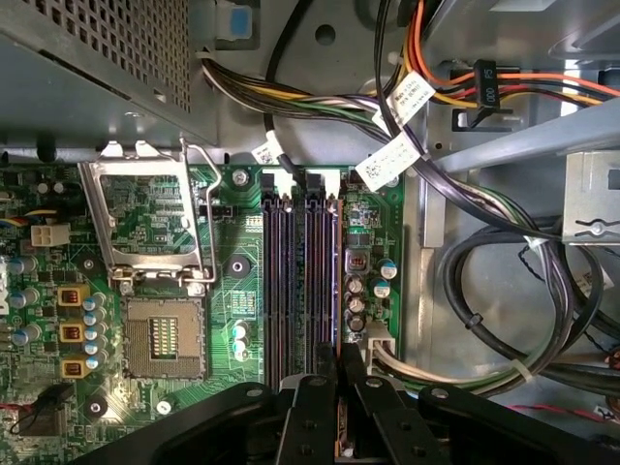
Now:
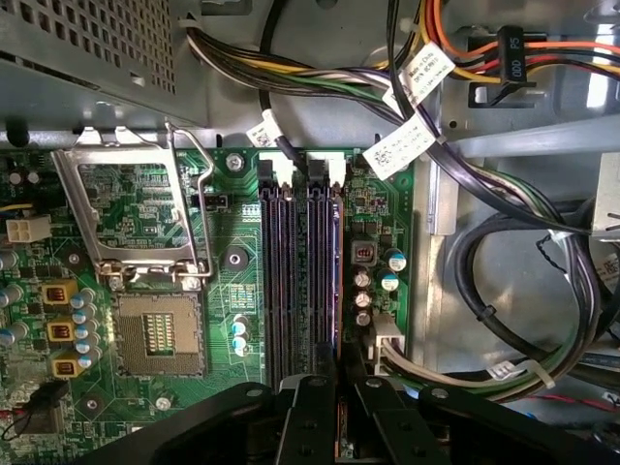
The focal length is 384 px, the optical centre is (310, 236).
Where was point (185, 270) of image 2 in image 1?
[191, 276]
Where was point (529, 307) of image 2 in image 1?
[517, 319]
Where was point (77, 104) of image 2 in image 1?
[105, 118]
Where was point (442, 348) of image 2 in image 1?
[434, 359]
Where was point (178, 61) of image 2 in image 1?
[194, 86]
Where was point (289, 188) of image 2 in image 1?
[288, 199]
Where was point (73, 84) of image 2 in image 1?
[110, 94]
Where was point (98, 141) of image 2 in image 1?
[120, 154]
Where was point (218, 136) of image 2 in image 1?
[226, 154]
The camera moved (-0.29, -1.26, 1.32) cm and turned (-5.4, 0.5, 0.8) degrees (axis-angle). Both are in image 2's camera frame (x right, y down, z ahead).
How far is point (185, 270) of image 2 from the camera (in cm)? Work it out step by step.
Match in image 1: (191, 276)
Lens distortion: small
With the camera's turn undone = (191, 276) rotated by (5.4, -0.5, -0.8) degrees = (188, 241)
Parallax in y = 241 - 270 = -29 px
Pixels from centre = 241 - 236 = 5 px
Depth = (focal length × move down - pixels from centre × move ahead) / parallax = (384 × (-1.26) - 5 × 1.32) / (-29) = (-483.84 - 6.6) / (-29) = -490.44 / (-29) = 16.9 cm
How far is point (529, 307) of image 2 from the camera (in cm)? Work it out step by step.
Match in image 1: (517, 319)
Lens distortion: small
With the camera's turn undone = (517, 319) rotated by (5.4, -0.5, -0.8) degrees = (510, 279)
Parallax in y = 279 - 307 = -28 px
Pixels from centre = 279 - 236 = 43 px
Depth = (focal length × move down - pixels from centre × move ahead) / parallax = (384 × (-1.26) - 43 × 1.32) / (-28) = (-483.84 - 56.76) / (-28) = -540.6 / (-28) = 19.3 cm
